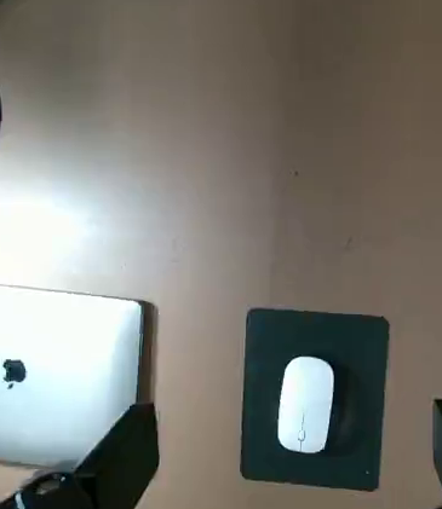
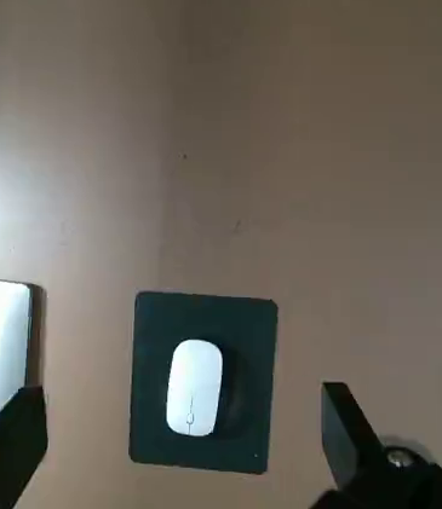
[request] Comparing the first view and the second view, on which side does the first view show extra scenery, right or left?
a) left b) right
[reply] a
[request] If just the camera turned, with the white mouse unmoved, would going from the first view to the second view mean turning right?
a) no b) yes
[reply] b
